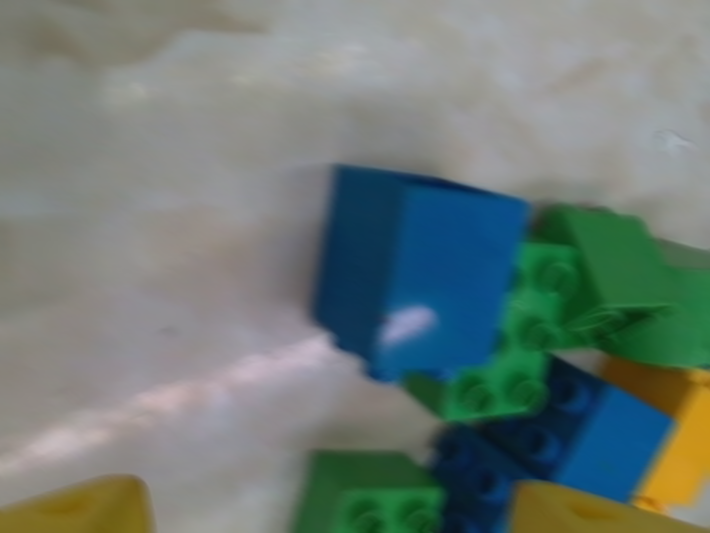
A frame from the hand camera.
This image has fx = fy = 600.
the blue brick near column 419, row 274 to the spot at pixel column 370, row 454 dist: 7.0 centimetres.
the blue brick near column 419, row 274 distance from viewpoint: 12.1 centimetres.
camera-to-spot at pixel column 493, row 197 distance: 12.5 centimetres.
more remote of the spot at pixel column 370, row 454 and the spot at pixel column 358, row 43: The spot at pixel column 370, row 454.
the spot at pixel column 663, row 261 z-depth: 17.0 centimetres.
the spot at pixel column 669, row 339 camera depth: 18.3 centimetres.
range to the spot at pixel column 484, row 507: 16.1 centimetres.
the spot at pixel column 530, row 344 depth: 15.3 centimetres.
